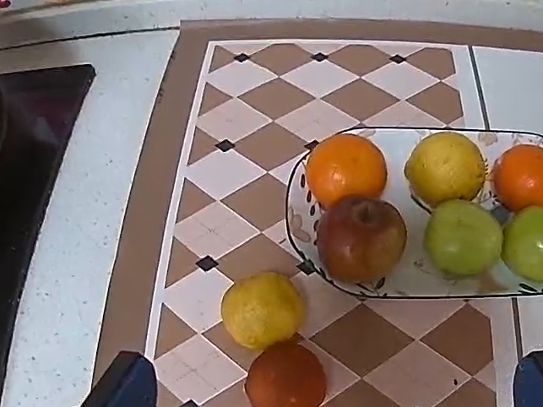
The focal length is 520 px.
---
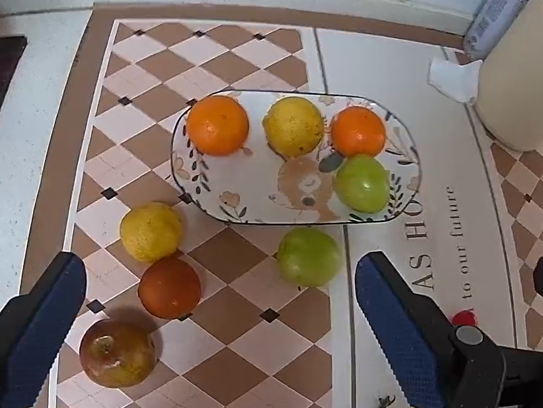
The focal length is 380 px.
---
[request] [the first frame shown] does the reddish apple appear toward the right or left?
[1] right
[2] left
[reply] 1
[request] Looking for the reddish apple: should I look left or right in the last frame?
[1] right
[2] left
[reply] 2
